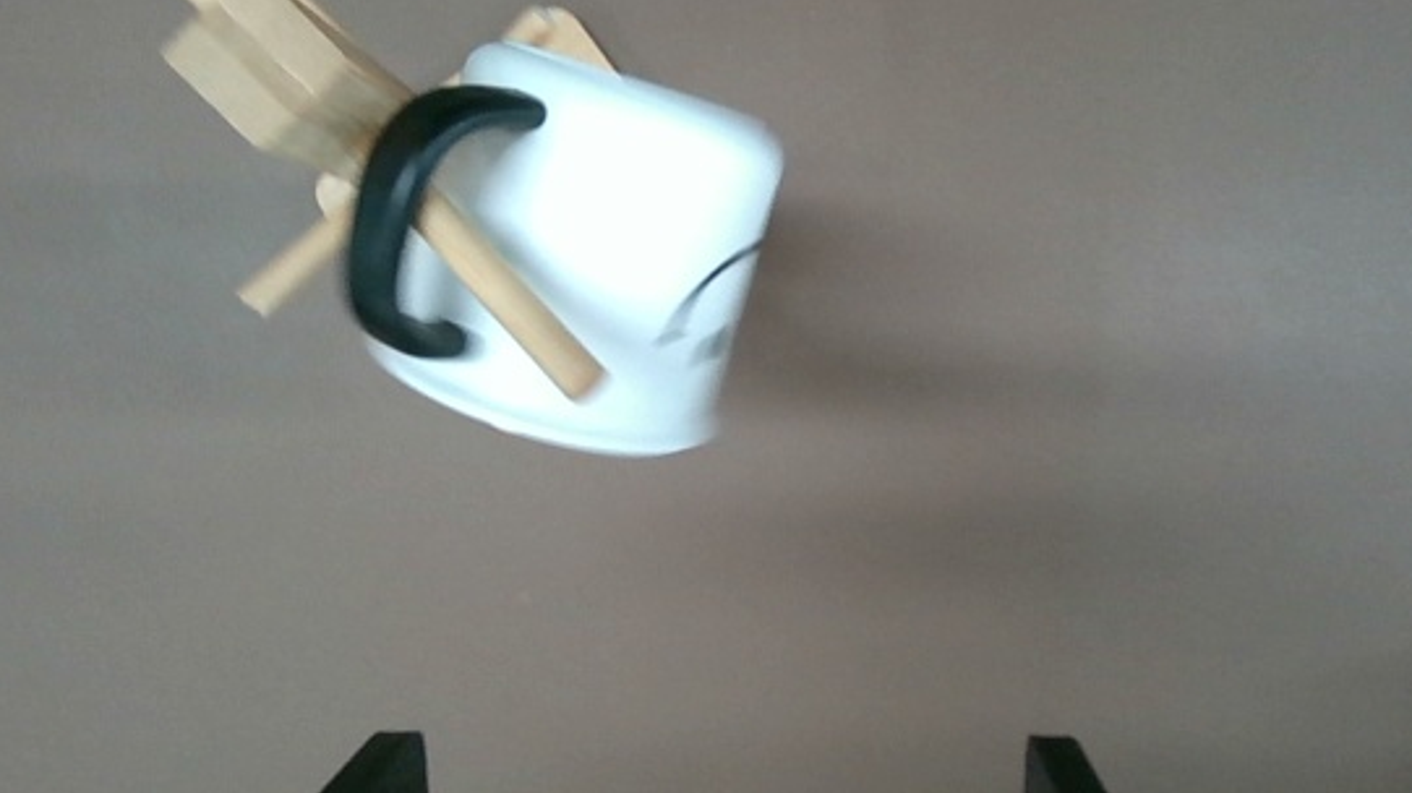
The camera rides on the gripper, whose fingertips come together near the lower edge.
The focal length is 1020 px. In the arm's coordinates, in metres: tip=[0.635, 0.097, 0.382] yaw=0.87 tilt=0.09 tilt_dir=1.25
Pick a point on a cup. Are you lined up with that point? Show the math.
Cup: pixel (630, 207)
Going straight down, the gripper lands at: (716, 483)
Offset right in the image ~ -0.021 m
Offset up in the image ~ 0.107 m
Image right, in the arm's axes = (cos(yaw), sin(yaw)) = (cos(0.87), sin(0.87)) = (0.645, 0.764)
Image up, in the arm's axes = (-sin(yaw), cos(yaw)) = (-0.764, 0.645)
Move = offset right * image right + offset up * image up = -0.021 * (0.645, 0.764) + 0.107 * (-0.764, 0.645) = (-0.095, 0.053) m
Target = tip + move = (0.635, 0.097) + (-0.095, 0.053) = (0.540, 0.150) m
Length of the move = sqrt((-0.095)**2 + 0.053**2) = 0.109 m
Lined up (within 0.02 m)? 0.109 >= 0.02, so no
